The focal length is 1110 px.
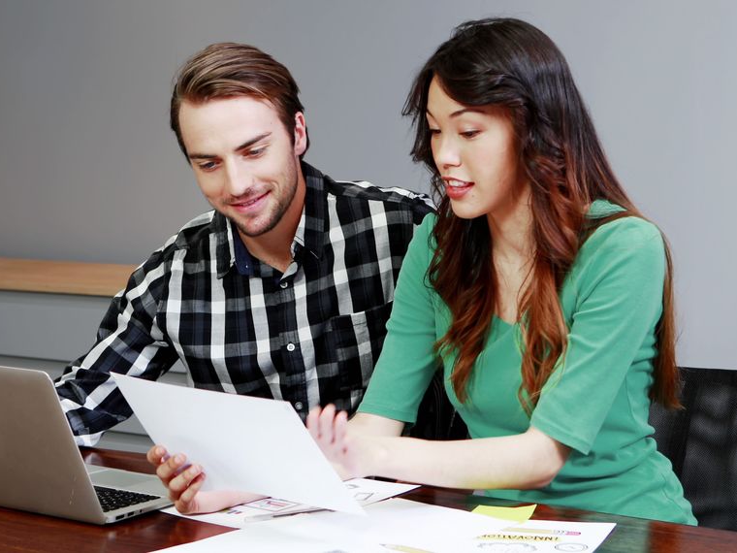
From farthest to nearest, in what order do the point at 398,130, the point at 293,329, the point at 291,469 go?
the point at 398,130 > the point at 293,329 > the point at 291,469

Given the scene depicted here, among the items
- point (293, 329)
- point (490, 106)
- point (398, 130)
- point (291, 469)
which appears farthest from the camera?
point (398, 130)

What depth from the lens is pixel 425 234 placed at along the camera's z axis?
5.91ft

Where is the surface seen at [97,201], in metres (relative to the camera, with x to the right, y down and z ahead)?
(-0.88, -0.24, 3.57)

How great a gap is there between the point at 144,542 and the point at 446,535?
36cm

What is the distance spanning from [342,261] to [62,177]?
190cm

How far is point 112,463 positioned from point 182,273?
17.7 inches

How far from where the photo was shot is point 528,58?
1.54 meters

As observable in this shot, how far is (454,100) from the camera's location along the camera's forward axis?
154cm

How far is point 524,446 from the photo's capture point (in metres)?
1.47

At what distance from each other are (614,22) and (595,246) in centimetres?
140

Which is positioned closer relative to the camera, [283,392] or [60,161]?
[283,392]

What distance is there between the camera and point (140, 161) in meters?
3.49

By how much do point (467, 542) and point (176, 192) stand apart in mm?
2378

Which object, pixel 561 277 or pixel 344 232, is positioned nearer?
pixel 561 277

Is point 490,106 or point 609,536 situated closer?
point 609,536

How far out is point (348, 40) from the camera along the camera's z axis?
3.14 meters

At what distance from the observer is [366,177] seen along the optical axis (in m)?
3.15

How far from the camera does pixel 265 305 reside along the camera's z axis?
2002 mm

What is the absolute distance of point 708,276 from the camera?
278 cm

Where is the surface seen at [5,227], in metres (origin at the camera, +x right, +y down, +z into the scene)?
(-1.24, -0.17, 3.75)

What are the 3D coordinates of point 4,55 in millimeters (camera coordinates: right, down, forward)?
(-1212, -734, 3652)

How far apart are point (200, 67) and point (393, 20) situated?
129cm
